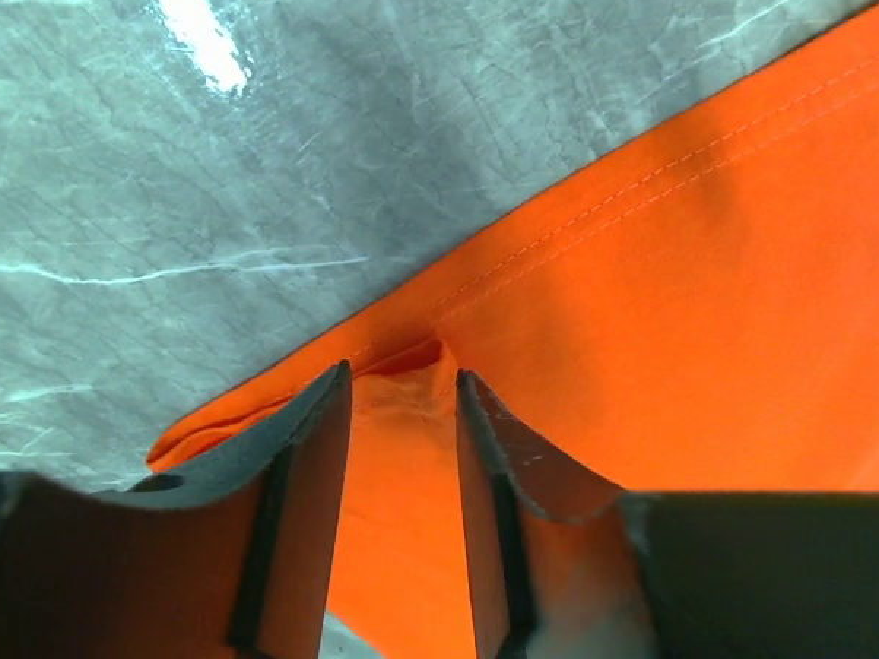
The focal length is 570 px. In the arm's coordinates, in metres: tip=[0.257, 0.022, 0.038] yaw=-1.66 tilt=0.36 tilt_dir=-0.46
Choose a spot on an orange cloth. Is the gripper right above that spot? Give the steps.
Orange cloth: at (682, 311)
Where the gripper would land: (394, 320)
Gap right in the image ~ 0.091 m
Gap up in the image ~ -0.001 m
Image right, in the arm's axes = (cos(yaw), sin(yaw)) = (cos(-1.66), sin(-1.66)) = (-0.089, -0.996)
Image up, in the arm's axes = (-sin(yaw), cos(yaw)) = (0.996, -0.089)
Move = gap right * image right + gap up * image up = 0.091 * (-0.089, -0.996) + (-0.001) * (0.996, -0.089) = (-0.009, -0.091) m
Goal = tip + move = (0.257, 0.022) + (-0.009, -0.091) = (0.248, -0.069) m
Distance to move = sqrt((-0.009)**2 + (-0.091)**2) = 0.091 m
Lined up (within 0.02 m)? 0.091 >= 0.02, so no
